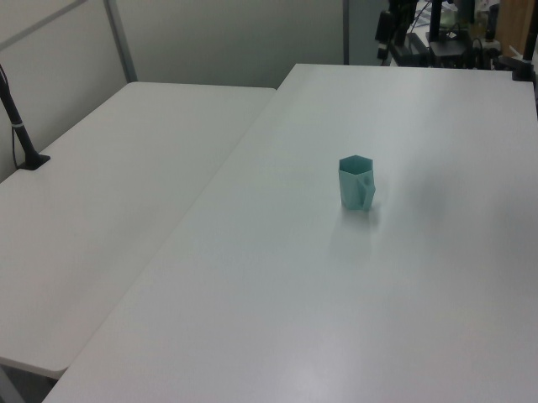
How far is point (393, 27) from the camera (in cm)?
107.1
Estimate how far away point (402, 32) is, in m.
1.135
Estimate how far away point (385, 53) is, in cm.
108.3
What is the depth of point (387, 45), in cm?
107.2
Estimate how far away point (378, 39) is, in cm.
104.9
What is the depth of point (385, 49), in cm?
107.5
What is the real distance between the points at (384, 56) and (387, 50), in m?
0.014
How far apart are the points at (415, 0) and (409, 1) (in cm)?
1.4
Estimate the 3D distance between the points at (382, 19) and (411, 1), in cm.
6.6
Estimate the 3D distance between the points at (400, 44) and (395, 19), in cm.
11.2
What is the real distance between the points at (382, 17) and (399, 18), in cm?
5.1
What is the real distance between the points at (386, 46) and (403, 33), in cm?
9.5
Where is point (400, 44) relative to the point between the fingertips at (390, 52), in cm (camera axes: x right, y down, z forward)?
2.8, -2.4, 2.4
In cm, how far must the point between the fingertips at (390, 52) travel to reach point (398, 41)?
4.5
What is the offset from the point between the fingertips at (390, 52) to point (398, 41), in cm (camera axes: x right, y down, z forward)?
2.4, -3.1, 2.3
